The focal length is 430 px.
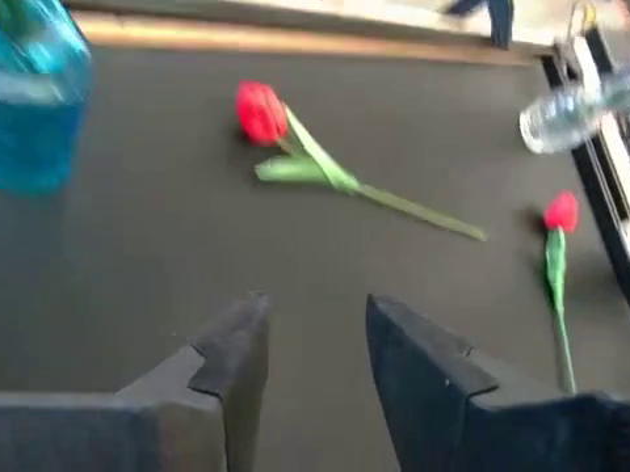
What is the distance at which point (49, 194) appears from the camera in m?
0.261

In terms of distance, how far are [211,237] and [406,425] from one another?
255 mm

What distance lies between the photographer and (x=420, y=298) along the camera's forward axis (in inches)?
16.55

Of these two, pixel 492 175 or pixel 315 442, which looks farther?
pixel 492 175

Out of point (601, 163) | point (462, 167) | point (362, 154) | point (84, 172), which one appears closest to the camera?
point (84, 172)

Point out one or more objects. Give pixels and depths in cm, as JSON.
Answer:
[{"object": "blue vase", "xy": [16, 97], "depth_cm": 16.6}]

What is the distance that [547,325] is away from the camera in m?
0.523

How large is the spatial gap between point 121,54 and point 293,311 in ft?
0.781

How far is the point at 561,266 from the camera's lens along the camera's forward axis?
54.0 centimetres

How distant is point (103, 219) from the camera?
0.906 feet

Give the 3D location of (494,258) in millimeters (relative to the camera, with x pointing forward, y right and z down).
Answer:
(498, 203, 26)

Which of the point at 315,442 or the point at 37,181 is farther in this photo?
the point at 315,442

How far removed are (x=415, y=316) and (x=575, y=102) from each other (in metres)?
0.578

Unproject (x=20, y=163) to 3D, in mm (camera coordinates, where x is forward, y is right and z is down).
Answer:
(217, -159, -40)

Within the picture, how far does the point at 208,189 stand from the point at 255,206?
41mm

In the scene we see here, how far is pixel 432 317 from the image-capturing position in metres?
0.423

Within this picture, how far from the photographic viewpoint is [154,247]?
0.955ft

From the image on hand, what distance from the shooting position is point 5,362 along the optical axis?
8.99 inches
